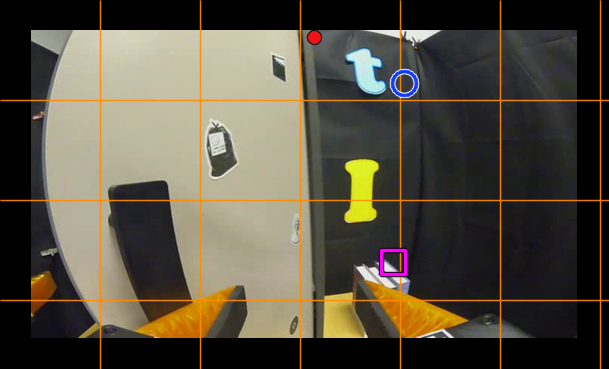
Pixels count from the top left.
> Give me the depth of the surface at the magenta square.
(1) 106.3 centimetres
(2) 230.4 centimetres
(1) 106.3 centimetres
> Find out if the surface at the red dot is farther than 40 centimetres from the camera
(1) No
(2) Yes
(2) Yes
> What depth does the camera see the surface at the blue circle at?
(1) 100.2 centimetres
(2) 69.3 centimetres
(1) 100.2 centimetres
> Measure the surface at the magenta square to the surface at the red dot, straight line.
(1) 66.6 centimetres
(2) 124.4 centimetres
(2) 124.4 centimetres
